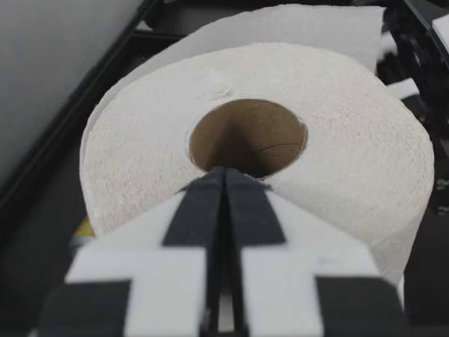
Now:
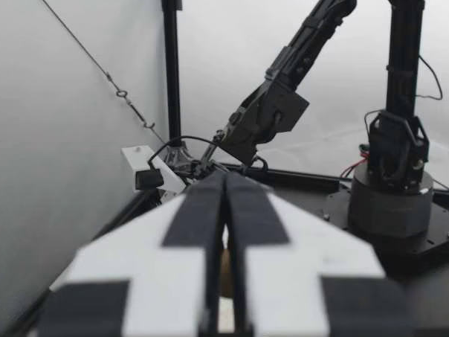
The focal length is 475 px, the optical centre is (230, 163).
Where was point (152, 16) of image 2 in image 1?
out of view
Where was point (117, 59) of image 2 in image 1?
out of view
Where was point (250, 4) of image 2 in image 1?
out of view
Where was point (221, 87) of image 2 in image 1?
out of view
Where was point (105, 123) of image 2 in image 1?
out of view
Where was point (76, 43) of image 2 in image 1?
out of view
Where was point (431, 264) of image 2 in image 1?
out of view
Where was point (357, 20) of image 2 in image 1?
out of view
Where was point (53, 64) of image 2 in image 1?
out of view
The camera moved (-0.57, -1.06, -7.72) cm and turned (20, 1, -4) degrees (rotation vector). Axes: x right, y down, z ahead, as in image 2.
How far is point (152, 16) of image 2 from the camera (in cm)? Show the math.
In image 1: out of view, so can't triangulate
Estimated depth ≈ 72.5 cm
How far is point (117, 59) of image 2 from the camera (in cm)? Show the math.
In image 1: out of view, so can't triangulate
Estimated depth ≈ 64.1 cm
